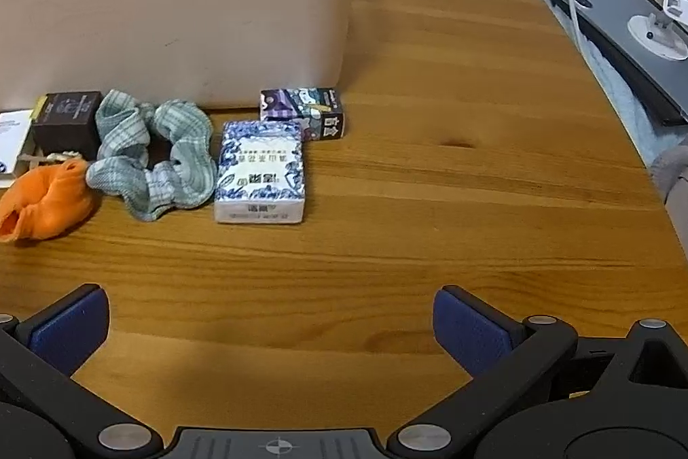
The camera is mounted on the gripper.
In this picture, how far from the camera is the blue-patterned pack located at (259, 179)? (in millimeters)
264 mm

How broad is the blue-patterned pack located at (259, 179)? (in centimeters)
4.6 cm

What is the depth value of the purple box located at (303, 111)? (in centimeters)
30.1 cm

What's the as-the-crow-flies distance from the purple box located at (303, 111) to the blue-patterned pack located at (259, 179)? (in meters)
0.060 m

